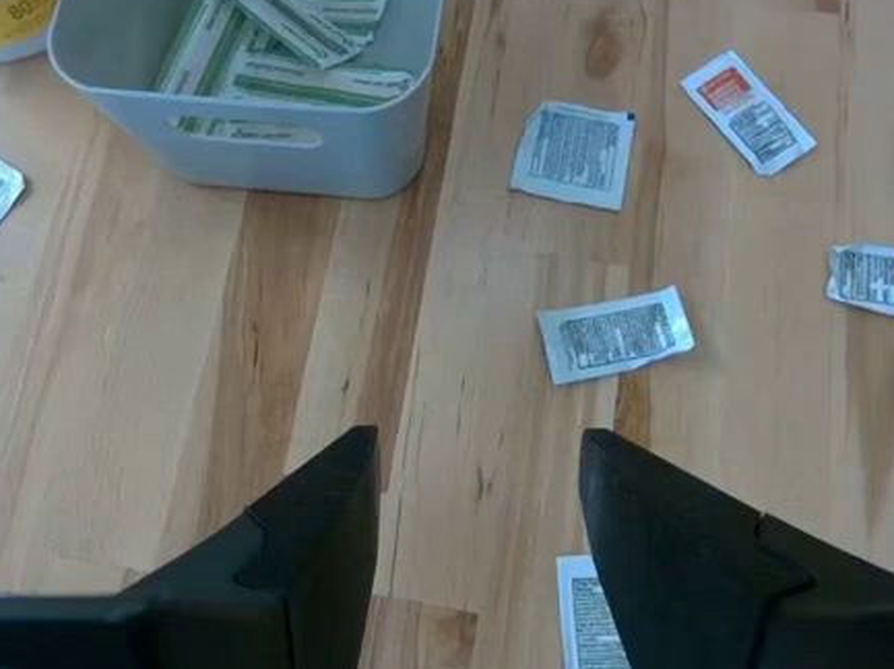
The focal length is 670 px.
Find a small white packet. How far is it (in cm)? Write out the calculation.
Location: (764, 133)
Edge pixels: (704, 64), (790, 161)
Apparent size = sqrt((790 - 704)^2 + (161 - 64)^2) = 130 px
Actual size: about 6.2 cm
Depth = focal length * actual size / apparent size = 670 * 6.2 / 130 = 32.0 cm
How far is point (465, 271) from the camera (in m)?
0.29
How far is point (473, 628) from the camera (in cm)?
26.0
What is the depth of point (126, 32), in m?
0.28
